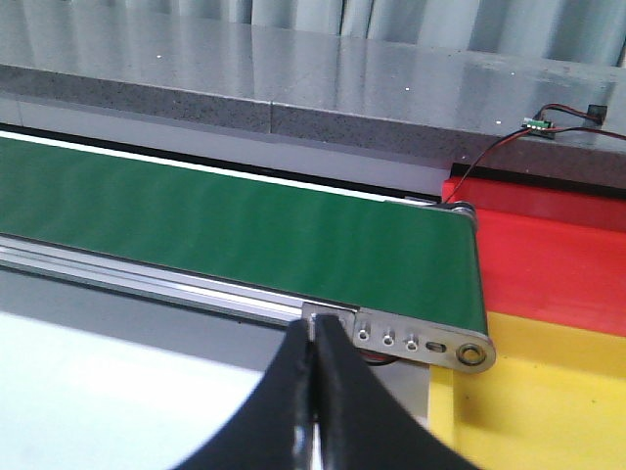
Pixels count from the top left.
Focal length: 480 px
### Does the yellow tray located at (546, 408) lie on the left-hand or right-hand side of the gripper? Reply in plain English.
Pretty sure it's right.

### How far past the fingertips, in the pointing direction, is the yellow tray located at (546, 408)? Use centimeters. Reply in plain English.
Around 16.1 cm to go.

### In its own camera frame, must the tool tip rise or drop to point straight at the yellow tray located at (546, 408)? Reply in plain English.
Should be down.

